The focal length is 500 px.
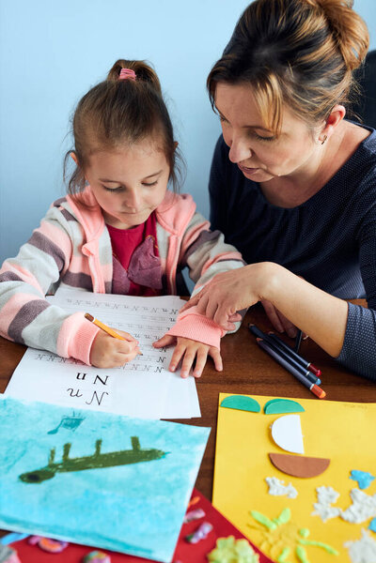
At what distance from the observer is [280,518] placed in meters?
0.49

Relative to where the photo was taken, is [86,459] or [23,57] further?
[23,57]

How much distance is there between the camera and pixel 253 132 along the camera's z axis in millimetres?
737

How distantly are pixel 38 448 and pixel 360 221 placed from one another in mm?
650

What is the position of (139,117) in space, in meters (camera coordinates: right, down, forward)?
(-0.08, -0.28, 0.87)

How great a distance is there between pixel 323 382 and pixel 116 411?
0.97 ft

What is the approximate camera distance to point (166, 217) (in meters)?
1.03

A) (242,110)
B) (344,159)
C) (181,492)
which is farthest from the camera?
(344,159)

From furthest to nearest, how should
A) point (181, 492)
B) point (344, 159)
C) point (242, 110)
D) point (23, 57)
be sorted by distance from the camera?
point (23, 57)
point (344, 159)
point (242, 110)
point (181, 492)

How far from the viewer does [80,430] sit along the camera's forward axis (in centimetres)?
58

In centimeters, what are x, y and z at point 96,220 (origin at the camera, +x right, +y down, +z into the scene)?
(-18, -12, 98)

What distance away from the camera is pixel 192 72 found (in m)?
1.68

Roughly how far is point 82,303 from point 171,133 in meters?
0.35

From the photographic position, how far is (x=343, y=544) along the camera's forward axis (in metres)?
0.47

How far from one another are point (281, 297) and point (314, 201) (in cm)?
28

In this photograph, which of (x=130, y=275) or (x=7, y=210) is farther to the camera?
(x=7, y=210)

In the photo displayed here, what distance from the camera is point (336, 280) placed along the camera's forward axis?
1.04 meters

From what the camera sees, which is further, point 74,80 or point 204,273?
point 74,80

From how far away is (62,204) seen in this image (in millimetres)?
984

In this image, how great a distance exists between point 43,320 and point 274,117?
1.48 ft

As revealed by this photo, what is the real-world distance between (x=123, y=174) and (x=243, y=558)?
61cm

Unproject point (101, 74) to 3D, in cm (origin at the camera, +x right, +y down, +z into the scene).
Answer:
(-28, -68, 164)

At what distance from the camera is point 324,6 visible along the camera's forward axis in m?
0.71
